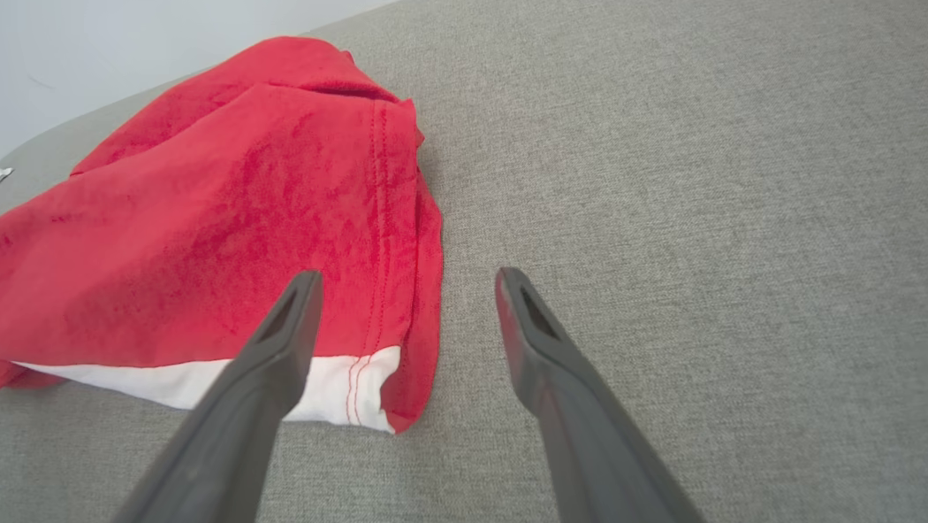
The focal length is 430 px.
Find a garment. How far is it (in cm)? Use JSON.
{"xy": [252, 185], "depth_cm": 18.7}
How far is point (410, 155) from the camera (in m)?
0.18
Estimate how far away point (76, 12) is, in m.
0.59
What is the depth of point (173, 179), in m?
0.20
